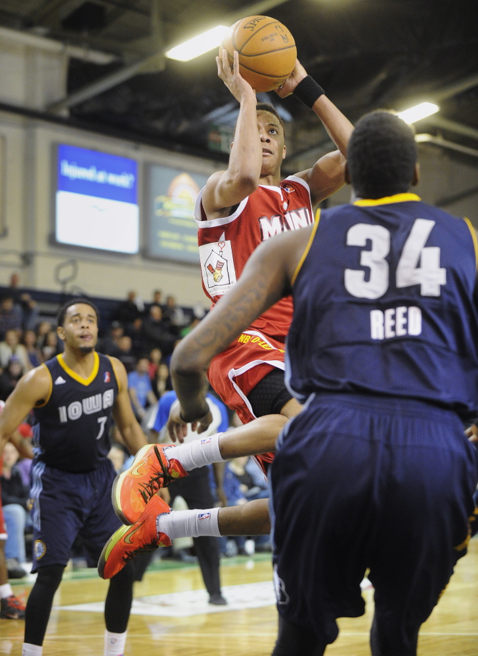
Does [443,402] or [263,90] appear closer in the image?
[443,402]

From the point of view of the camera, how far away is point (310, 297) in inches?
80.0

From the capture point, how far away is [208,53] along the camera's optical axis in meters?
15.6

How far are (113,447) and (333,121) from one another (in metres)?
6.52

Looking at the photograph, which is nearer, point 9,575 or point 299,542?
point 299,542

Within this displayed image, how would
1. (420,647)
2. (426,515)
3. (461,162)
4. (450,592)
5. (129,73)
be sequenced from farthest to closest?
1. (461,162)
2. (129,73)
3. (450,592)
4. (420,647)
5. (426,515)

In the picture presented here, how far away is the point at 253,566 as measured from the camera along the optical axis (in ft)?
29.1

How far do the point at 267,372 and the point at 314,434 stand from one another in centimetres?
115

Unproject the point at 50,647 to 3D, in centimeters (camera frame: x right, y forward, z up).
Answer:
(-117, 473, -198)

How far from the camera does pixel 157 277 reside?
18.1 m

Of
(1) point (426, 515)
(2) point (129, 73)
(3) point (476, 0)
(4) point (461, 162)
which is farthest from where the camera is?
(4) point (461, 162)

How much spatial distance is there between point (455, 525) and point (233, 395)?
1409mm

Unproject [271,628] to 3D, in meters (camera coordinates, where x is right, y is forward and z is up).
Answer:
(0.23, 5.36, -2.11)

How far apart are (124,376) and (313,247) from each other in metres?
3.09

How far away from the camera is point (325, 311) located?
2023 millimetres

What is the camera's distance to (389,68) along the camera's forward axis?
542 inches

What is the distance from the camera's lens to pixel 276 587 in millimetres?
2172

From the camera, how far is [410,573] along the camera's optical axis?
2.02 metres

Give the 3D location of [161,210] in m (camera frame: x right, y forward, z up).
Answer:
(-1.80, 17.88, 2.74)

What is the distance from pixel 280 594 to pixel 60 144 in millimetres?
15368

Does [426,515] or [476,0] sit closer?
[426,515]

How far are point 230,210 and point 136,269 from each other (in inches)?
570

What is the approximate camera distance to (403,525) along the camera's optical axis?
1.97 metres
